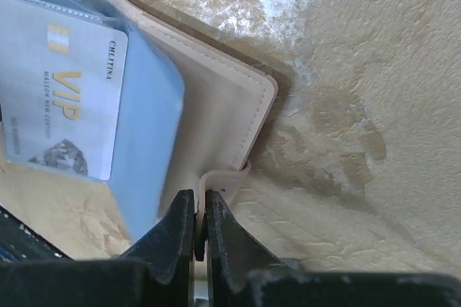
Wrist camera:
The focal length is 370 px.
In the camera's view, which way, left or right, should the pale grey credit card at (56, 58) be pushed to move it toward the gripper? right
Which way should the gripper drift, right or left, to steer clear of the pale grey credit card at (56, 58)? right
